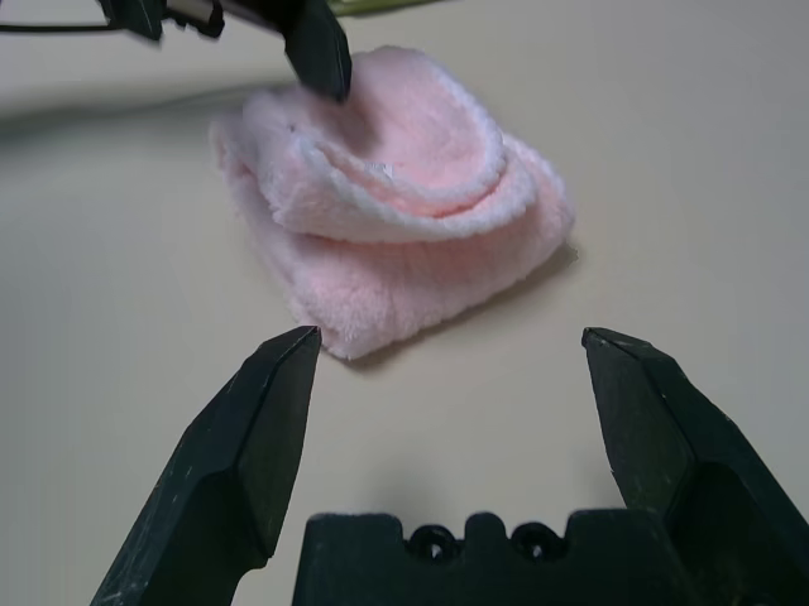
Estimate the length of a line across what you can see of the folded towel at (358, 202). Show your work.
True size ≈ 12.4 cm
Endpoints: (259, 250), (503, 133)
Size in the image = √((503 − 259)² + (250 − 133)²) = 271 px
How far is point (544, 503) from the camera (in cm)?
16.2
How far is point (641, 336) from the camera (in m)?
0.212
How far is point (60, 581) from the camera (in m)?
0.146
